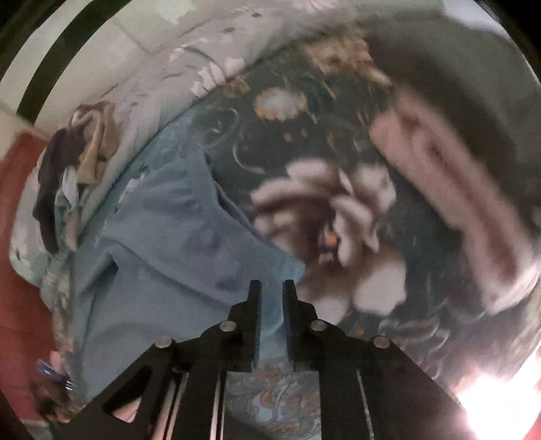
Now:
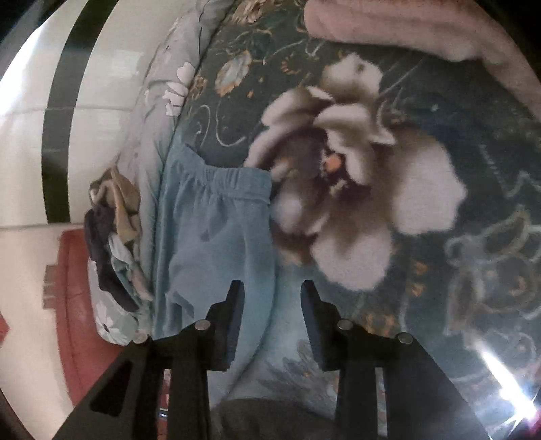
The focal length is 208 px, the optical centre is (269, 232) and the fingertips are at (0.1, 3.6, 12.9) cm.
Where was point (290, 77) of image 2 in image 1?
[329, 149]
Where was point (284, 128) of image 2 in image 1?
[305, 189]
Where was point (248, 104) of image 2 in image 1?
[280, 144]
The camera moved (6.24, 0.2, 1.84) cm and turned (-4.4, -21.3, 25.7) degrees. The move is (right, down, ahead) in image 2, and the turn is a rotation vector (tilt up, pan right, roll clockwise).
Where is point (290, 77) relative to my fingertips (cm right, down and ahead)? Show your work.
Same point in image 1: (329, 149)
Lens distortion: large, but it mostly cancels out here
Without the rotation = (329, 149) rotated by (4.4, 21.3, -25.7) degrees = (370, 74)
Shift in x = 370 - 290 = 80 px
Pixels from centre = 370 - 269 = 101 px
Depth = (focal length · move right - pixels from centre · move ahead) / shift = (208 · 6.24 - 101 · 1.84) / 80 = (1297.92 - 185.84) / 80 = 1112.08 / 80 = 13.9 cm
Right of the camera ≈ 1.8 cm
Down from the camera ≈ -13.1 cm
Offset = (right, down, depth) - fingertips = (1.8, -13.1, 13.9) - (0.1, 3.6, 12.9) = (1.7, -16.7, 1.0) cm
Between the fingers? no
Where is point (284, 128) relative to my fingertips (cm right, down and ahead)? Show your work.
Same point in image 1: (305, 189)
Lens distortion: small
Without the rotation = (305, 189) rotated by (4.4, 21.3, -25.7) degrees = (362, 134)
Shift in x = 362 - 284 = 78 px
Pixels from centre = 362 - 269 = 93 px
Depth = (focal length · move right - pixels from centre · move ahead) / shift = (208 · 6.24 - 93 · 1.84) / 78 = (1297.92 - 171.12) / 78 = 1126.8 / 78 = 14.4 cm
Right of the camera ≈ 1.2 cm
Down from the camera ≈ -7.9 cm
Offset = (right, down, depth) - fingertips = (1.2, -7.9, 14.4) - (0.1, 3.6, 12.9) = (1.1, -11.5, 1.5) cm
Between the fingers? no
